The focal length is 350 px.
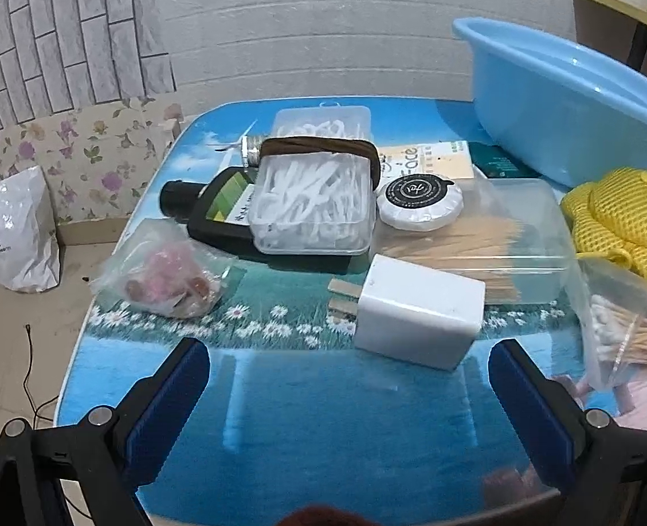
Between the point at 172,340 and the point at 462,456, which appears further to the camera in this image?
the point at 172,340

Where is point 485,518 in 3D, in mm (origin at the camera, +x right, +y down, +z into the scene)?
(57, 97, 95)

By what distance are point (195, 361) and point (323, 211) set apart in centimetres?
7.9

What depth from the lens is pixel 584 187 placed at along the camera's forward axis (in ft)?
0.601

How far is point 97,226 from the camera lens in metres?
0.920

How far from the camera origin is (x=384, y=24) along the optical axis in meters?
0.575

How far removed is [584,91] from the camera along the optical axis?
143 mm

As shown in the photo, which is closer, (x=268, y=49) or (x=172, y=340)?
(x=172, y=340)

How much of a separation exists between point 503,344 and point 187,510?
0.129 metres

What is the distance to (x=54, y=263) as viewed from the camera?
2.817 ft

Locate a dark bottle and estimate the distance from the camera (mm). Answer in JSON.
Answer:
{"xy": [214, 220], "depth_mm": 176}

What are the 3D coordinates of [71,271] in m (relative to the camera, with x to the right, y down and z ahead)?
(-0.792, 0.039, 0.899)

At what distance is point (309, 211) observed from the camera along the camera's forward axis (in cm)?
14.5

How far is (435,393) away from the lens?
0.134 meters

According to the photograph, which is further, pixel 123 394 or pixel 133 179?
pixel 133 179

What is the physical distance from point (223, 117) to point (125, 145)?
603 mm

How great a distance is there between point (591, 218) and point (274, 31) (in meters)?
0.653

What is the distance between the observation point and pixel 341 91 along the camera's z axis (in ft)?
2.270
